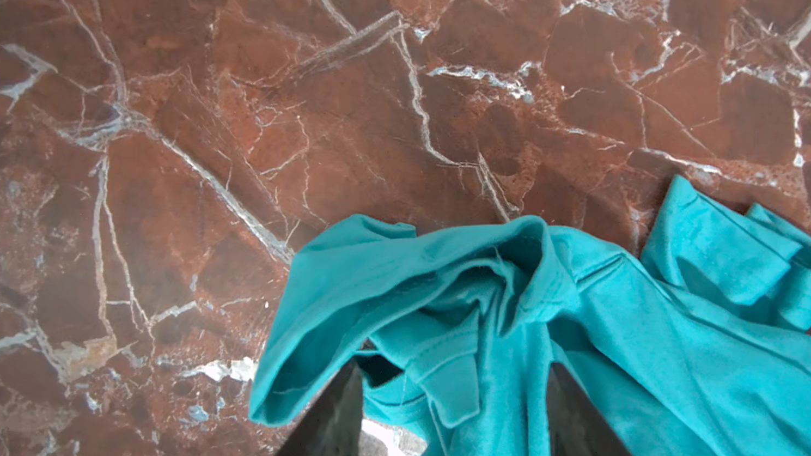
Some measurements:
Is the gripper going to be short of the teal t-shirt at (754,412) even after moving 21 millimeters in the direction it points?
Yes
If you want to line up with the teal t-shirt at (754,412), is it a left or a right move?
Right
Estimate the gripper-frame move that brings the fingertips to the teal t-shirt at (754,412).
127 millimeters right / 63 millimeters down / 32 millimeters forward
